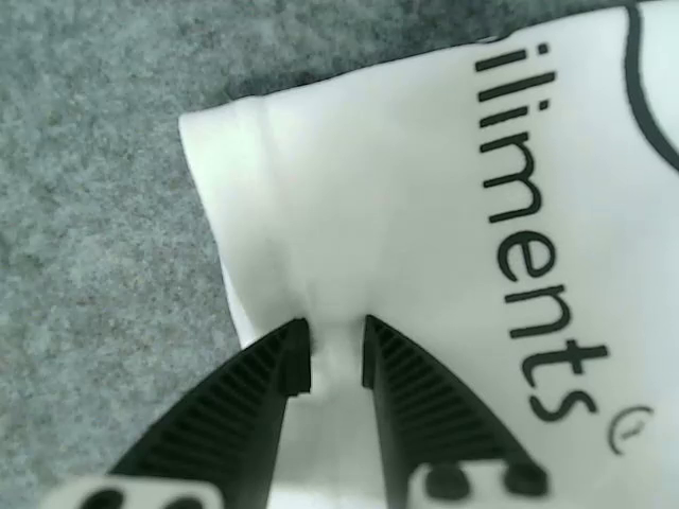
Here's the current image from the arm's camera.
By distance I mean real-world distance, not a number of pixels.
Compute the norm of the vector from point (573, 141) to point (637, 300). 4.0 centimetres.
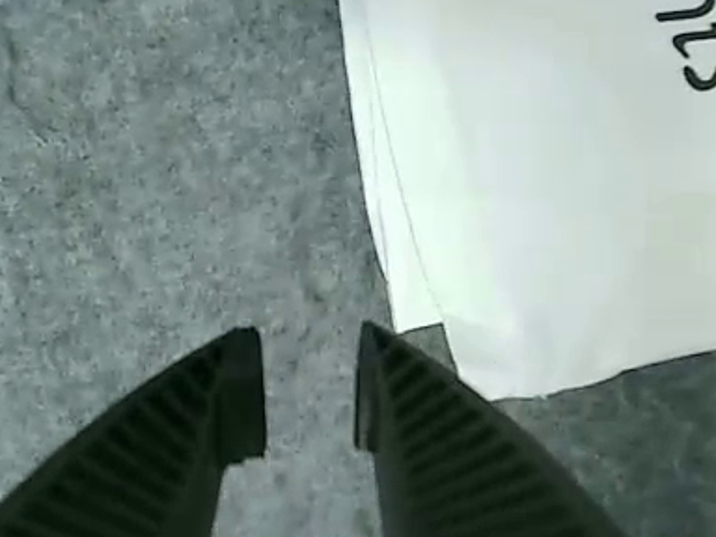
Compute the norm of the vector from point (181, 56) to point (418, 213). 6.8 centimetres.
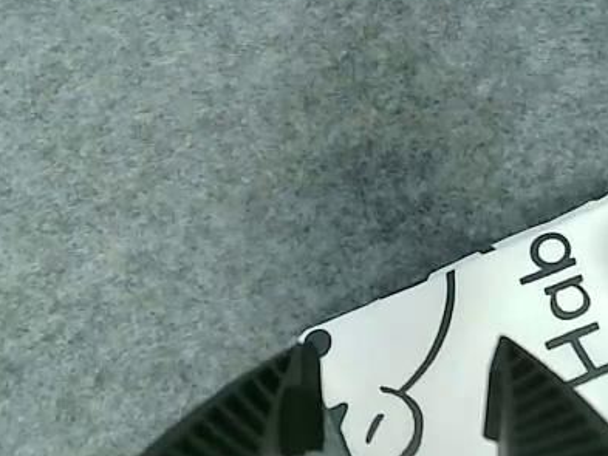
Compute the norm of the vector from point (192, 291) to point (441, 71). 12.2 centimetres.
